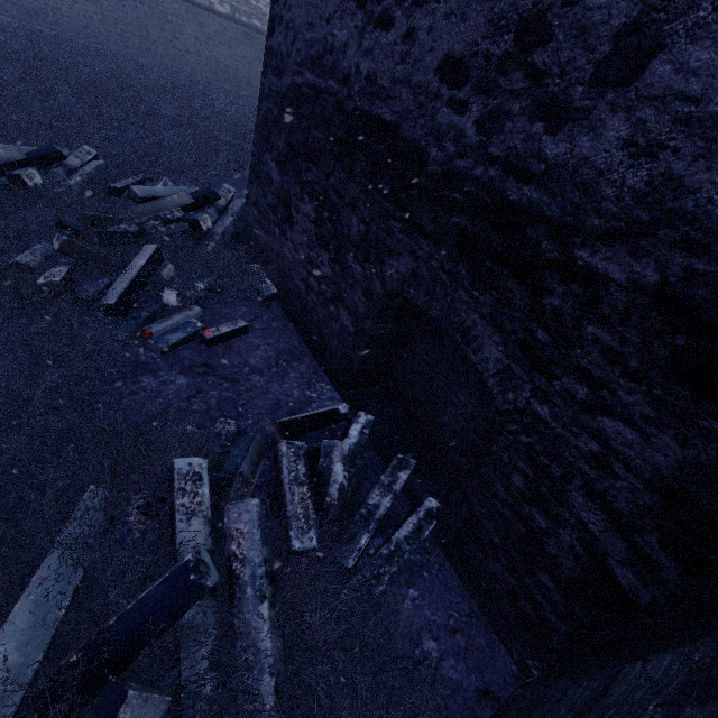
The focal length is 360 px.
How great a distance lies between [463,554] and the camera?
2.65 meters

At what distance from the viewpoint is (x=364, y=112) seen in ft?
9.50

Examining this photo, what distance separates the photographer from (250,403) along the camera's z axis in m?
3.37

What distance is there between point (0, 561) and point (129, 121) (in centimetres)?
921

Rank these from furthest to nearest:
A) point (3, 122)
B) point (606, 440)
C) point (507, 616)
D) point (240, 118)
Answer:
1. point (240, 118)
2. point (3, 122)
3. point (507, 616)
4. point (606, 440)

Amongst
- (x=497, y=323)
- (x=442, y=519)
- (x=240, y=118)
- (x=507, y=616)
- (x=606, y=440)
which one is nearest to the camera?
(x=606, y=440)

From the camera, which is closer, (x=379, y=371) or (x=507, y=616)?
(x=507, y=616)

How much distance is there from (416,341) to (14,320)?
3.31 metres

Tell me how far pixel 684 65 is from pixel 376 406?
2989mm

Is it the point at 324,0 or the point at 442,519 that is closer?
the point at 442,519

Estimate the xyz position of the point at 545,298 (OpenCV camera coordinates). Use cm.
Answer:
(99, -32, 191)

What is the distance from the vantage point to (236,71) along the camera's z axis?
19.3 meters

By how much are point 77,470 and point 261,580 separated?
1.29 metres

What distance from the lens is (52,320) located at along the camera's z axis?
2973mm

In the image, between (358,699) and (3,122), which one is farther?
(3,122)

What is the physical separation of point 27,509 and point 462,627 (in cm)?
274

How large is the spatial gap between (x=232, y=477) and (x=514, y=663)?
2250 mm

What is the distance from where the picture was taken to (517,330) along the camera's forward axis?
2062mm

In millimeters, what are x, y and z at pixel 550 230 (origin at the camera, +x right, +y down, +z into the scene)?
(982, -660, 1844)

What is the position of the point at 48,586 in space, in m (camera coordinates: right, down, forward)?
(-1.43, 1.04, 1.65)

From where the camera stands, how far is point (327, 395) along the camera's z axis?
3.77 meters

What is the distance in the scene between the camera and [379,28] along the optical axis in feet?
8.63

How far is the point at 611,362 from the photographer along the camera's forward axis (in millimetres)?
1696
